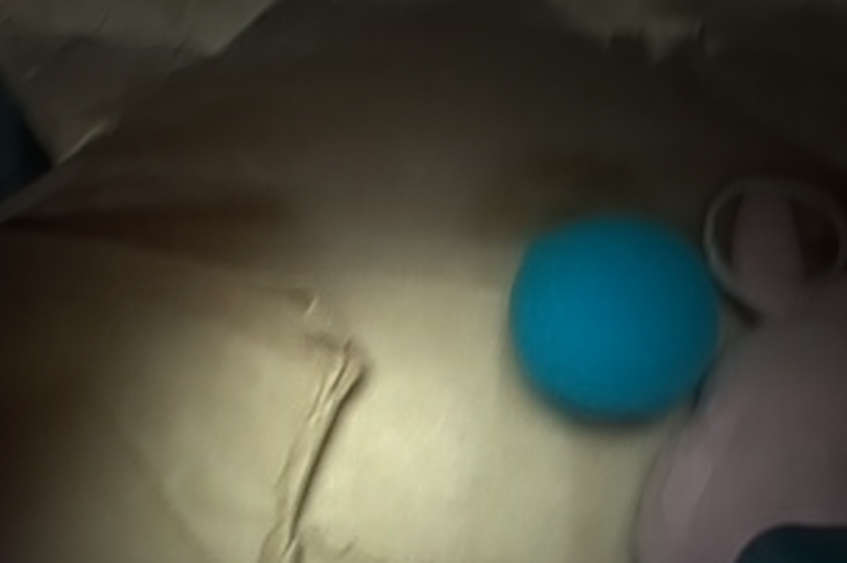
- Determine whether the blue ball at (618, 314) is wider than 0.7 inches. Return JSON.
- {"estimate": true}
